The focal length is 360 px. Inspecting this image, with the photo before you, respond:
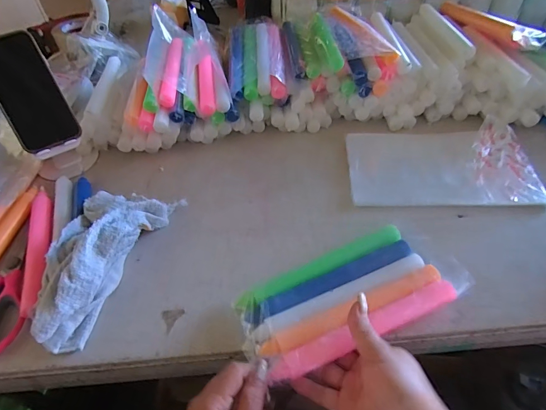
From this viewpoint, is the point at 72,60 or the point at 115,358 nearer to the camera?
the point at 115,358

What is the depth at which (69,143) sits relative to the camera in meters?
0.54

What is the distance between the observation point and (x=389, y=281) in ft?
1.27

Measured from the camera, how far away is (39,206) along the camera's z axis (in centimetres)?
50.5

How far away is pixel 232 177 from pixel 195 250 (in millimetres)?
142

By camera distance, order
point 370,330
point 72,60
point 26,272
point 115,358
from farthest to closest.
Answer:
point 72,60 > point 26,272 > point 115,358 > point 370,330

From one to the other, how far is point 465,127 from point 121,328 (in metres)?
0.60

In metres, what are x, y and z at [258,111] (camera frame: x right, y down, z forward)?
(-0.024, -0.151, 0.581)

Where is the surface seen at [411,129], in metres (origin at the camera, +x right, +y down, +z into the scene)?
(0.233, -0.126, 0.604)

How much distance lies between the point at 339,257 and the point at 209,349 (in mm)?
175

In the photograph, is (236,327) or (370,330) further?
(236,327)

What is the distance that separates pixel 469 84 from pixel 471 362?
2.114ft

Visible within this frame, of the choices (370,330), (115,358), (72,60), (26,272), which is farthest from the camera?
(72,60)

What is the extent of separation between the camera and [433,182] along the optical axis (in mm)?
511

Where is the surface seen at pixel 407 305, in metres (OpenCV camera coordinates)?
(0.139, 0.104, 0.370)

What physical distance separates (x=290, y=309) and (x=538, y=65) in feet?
1.92

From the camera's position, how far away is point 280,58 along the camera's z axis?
24.43 inches

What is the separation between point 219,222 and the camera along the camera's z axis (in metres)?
0.49

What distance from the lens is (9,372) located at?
375 millimetres

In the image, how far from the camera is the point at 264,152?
1.927ft

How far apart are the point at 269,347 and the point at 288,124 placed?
0.37 m

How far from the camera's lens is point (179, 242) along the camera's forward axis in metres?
0.47

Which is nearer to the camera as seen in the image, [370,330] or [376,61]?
[370,330]
